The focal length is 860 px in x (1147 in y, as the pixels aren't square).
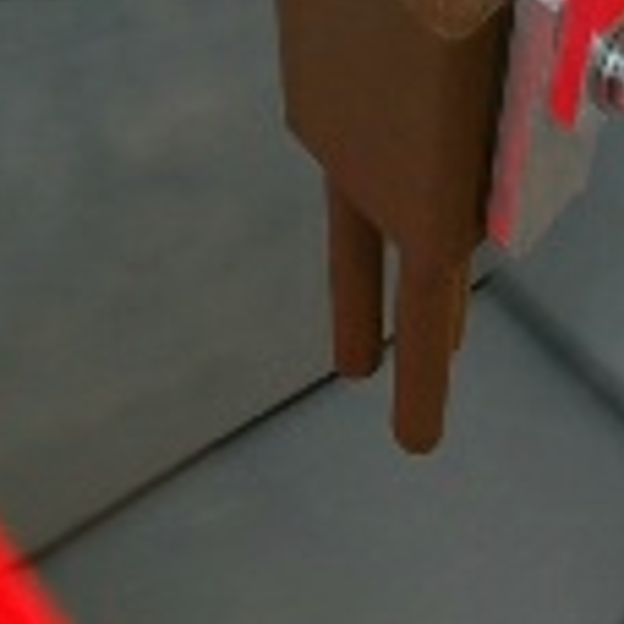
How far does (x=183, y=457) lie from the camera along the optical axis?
488 millimetres

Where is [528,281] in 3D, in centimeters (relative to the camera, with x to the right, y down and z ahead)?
(16.2, -1.7, 63.3)

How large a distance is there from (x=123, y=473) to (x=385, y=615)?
0.150m

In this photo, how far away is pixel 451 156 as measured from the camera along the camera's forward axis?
11.5 centimetres

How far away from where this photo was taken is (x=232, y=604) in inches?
17.50

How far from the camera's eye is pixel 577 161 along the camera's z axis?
12.6cm

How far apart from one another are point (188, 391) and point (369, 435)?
116 mm

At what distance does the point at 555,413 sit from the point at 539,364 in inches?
1.53

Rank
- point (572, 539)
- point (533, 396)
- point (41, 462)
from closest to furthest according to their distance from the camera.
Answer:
point (41, 462), point (572, 539), point (533, 396)

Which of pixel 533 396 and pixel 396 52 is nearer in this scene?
pixel 396 52

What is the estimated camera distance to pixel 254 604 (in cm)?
44.7

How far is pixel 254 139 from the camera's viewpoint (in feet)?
1.731

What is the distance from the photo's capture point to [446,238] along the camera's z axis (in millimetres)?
126

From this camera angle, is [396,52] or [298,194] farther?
[298,194]

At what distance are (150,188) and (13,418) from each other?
119mm

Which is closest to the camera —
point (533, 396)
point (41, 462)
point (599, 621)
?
point (41, 462)

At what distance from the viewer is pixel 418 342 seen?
15.6 centimetres

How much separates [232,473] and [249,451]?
0.054ft

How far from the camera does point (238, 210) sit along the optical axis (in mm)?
518

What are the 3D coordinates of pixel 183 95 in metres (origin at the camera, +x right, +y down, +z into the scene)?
(-0.074, -0.094, 0.501)

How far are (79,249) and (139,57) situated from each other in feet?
0.297

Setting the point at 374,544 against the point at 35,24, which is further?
the point at 374,544

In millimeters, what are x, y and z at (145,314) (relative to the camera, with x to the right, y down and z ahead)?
(-91, 1, 479)
